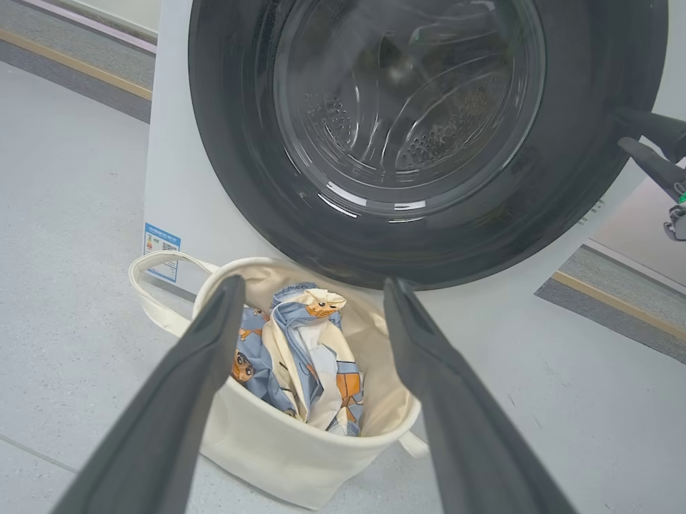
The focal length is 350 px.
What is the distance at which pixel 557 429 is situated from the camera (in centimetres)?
78.2

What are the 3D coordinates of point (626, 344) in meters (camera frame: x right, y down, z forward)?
(0.957, 0.296, 1.192)

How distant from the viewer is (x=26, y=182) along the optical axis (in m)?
0.767

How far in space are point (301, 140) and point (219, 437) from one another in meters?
0.400

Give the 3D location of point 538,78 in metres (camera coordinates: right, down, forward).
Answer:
(0.197, -0.180, 0.348)

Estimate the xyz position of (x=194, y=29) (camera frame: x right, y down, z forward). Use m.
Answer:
(-0.167, -0.258, 0.373)

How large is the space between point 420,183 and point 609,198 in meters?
0.222

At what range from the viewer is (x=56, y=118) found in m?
1.019

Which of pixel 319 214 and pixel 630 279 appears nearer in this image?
pixel 319 214

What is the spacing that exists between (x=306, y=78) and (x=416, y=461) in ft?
2.035

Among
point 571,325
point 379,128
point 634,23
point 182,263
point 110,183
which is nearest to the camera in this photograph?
point 634,23

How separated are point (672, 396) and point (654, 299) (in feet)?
1.237

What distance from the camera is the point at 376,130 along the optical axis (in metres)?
0.461

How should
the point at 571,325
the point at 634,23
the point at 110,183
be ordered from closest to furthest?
the point at 634,23 → the point at 110,183 → the point at 571,325

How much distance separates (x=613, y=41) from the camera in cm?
30.7

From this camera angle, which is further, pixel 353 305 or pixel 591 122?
pixel 353 305

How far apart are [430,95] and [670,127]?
9.04 inches

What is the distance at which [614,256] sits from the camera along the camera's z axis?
1436 mm

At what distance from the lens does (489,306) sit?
0.539m

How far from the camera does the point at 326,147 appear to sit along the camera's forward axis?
479mm

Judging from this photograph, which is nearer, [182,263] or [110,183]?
[182,263]

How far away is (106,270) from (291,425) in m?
0.546

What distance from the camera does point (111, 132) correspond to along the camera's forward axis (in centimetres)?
106.5
